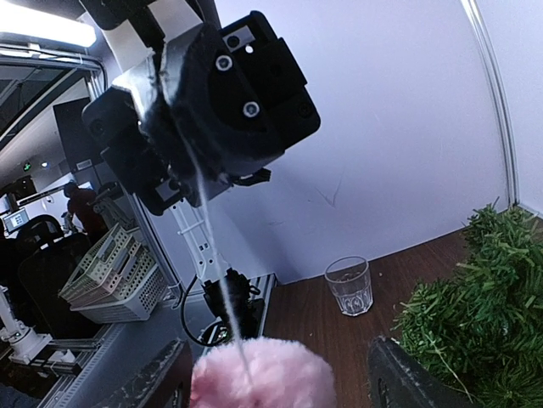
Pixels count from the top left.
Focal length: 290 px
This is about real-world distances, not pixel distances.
Straight-line distance, pixel 93,251 to pixel 192,59: nine hundred ninety-six millimetres.
When pixel 224,54 and pixel 93,251 are compared by distance to the camera, the closer is pixel 224,54.
The z-distance from the camera to pixel 394,155 is six hundred forty-seven millimetres.
The range from the camera to pixel 69,267 is one thousand two hundred fifty-seven millimetres.
A string stretched from pixel 69,267 to pixel 400,183 would measure one thousand five hundred eighty-nine millimetres.
From the lens, pixel 443,371 is about one hundred forty millimetres away.
The camera sees pixel 400,183 at a depth of six hundred sixty-four millimetres.
The camera sees pixel 192,59 at a depth of sixty-six millimetres.
